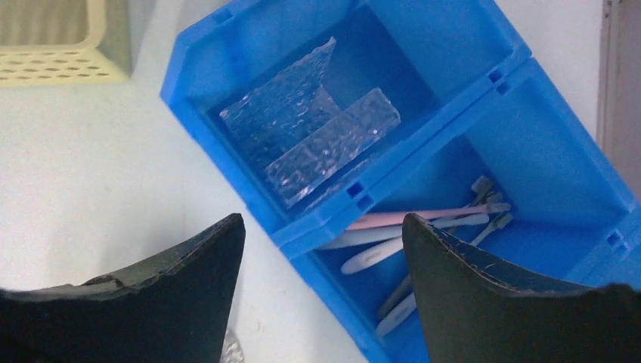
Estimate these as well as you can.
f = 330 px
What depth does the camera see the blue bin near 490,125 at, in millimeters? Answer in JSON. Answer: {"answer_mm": 304}
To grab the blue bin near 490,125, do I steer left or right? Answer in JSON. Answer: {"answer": "right"}
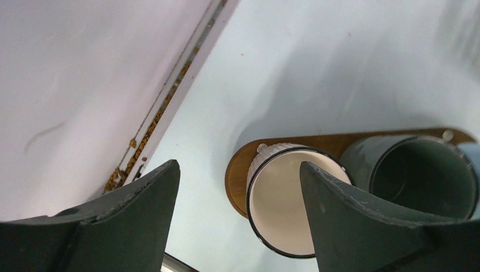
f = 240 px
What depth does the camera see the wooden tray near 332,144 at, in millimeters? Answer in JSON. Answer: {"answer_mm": 285}
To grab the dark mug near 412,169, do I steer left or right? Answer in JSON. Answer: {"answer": "right"}
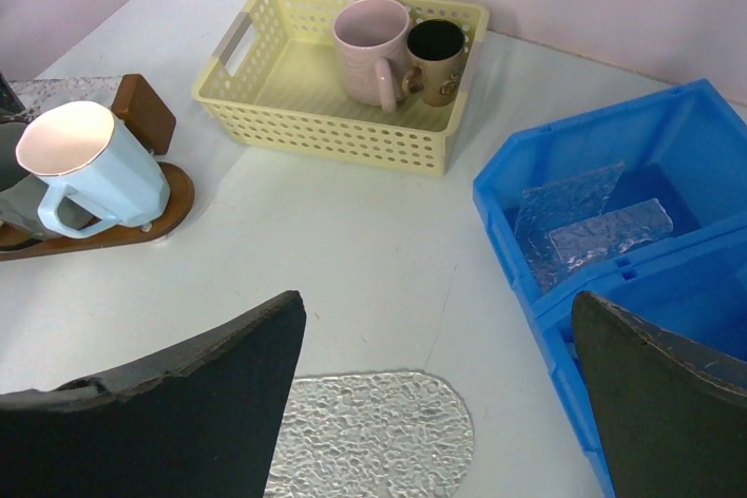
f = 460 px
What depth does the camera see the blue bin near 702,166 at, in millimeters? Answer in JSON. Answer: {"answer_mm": 452}
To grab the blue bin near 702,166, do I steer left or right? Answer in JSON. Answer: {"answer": "right"}
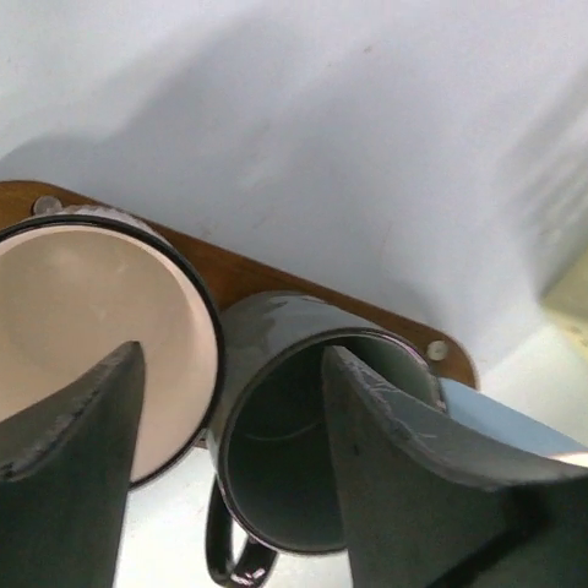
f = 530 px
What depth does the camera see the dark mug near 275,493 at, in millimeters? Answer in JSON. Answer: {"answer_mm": 224}
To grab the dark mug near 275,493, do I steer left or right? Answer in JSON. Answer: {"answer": "right"}
